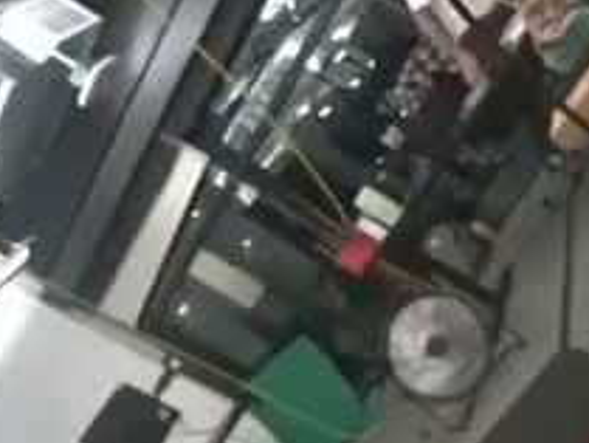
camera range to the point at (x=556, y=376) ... 9 cm
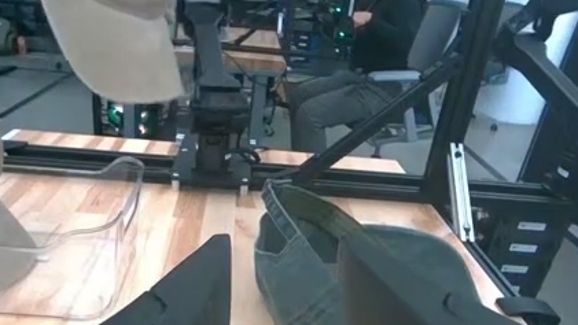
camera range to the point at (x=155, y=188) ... 68 cm
